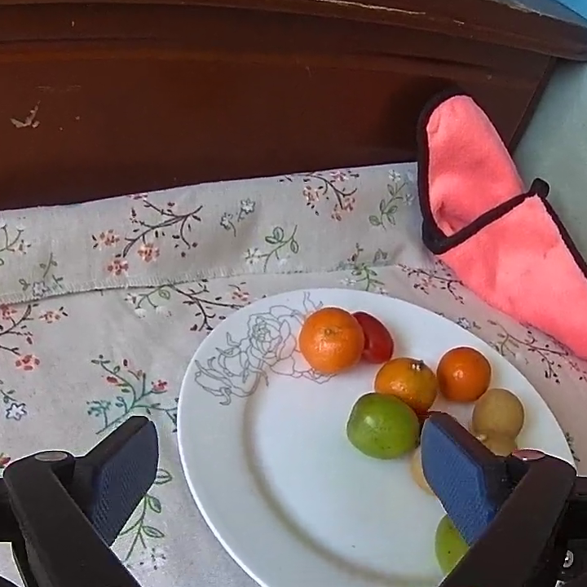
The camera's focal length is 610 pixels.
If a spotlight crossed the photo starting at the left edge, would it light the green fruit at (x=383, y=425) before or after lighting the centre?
after
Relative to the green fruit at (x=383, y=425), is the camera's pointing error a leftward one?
yes
